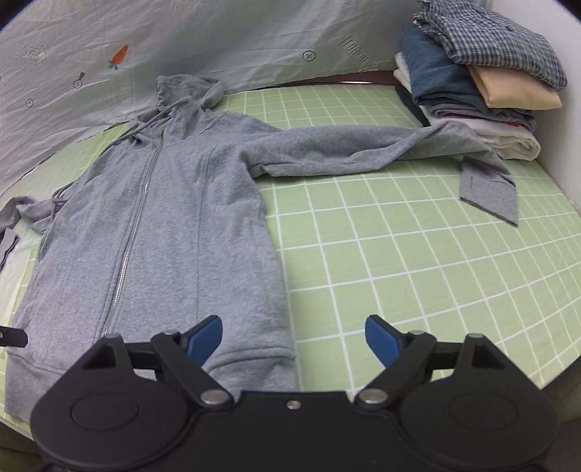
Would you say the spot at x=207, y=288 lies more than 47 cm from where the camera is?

no

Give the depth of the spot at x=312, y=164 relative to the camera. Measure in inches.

roughly 12.5 in

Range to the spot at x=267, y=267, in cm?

roughly 21.0 cm

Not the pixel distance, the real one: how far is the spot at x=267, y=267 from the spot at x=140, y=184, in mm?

roughly 252 mm

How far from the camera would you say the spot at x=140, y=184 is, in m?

roughly 0.325 m

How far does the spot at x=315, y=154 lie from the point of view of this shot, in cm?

roughly 32.8 cm

